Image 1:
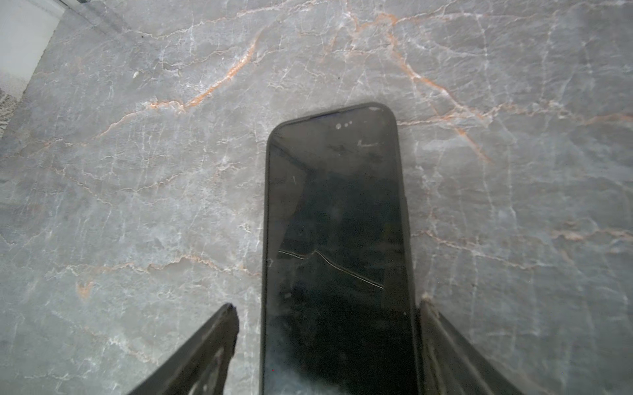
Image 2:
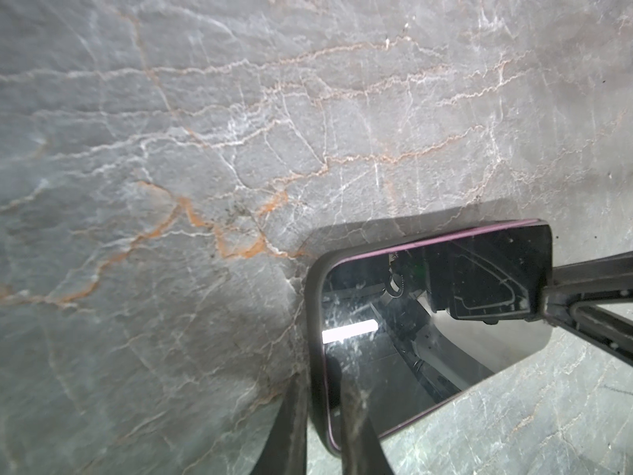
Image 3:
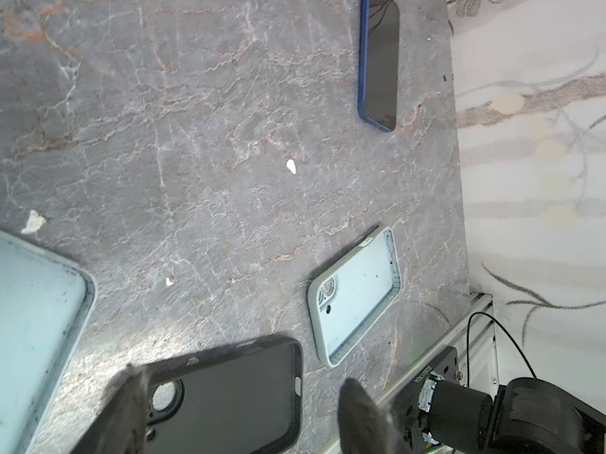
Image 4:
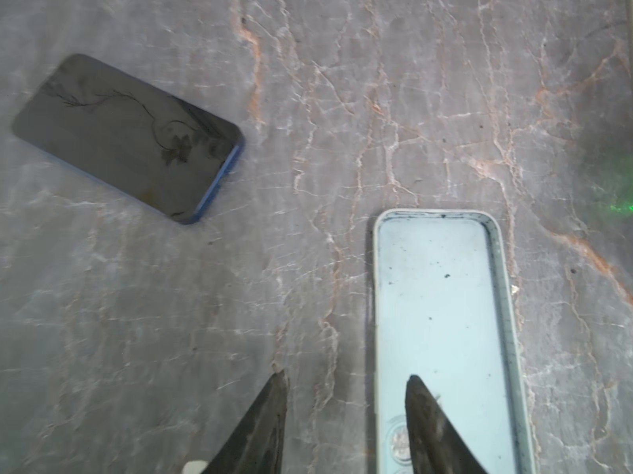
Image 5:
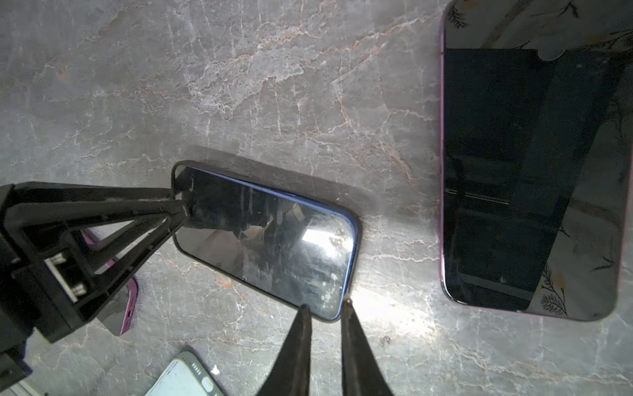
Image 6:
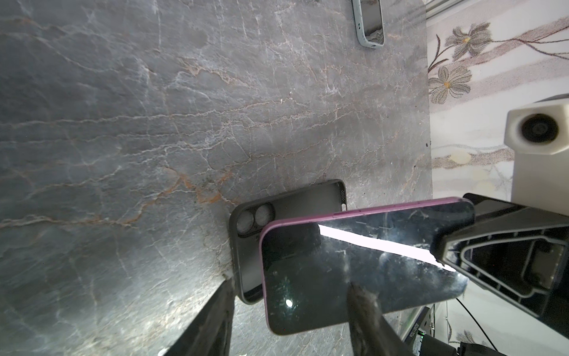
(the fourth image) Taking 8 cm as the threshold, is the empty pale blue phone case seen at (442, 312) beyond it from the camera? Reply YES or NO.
YES
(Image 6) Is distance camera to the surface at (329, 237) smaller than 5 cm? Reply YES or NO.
NO
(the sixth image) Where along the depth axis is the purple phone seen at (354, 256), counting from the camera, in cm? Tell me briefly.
12.7 cm, roughly.
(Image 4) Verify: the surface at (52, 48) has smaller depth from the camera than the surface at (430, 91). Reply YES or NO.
NO
